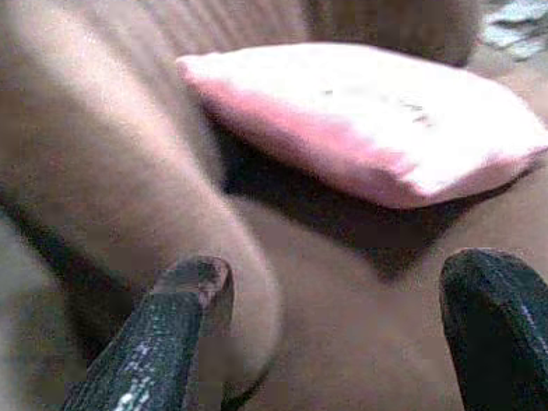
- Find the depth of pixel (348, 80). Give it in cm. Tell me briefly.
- From the lens, pixel (348, 80) is about 61.4 cm away.
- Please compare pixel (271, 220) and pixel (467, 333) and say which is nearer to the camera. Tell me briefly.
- Of pixel (271, 220) and pixel (467, 333), the camera is closer to pixel (467, 333).
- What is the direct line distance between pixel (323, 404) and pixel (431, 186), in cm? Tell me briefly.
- distance from pixel (323, 404) to pixel (431, 186) is roughly 22.2 cm
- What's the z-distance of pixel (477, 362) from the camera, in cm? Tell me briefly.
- The distance between the lens and pixel (477, 362) is 8.5 cm.
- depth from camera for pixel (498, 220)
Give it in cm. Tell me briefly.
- From where the picture was taken, pixel (498, 220) is about 62.1 cm away.
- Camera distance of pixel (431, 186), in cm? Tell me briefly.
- Relative to the camera, pixel (431, 186) sits at a depth of 49.8 cm.
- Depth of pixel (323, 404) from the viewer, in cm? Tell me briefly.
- Relative to the camera, pixel (323, 404) sits at a depth of 52.5 cm.
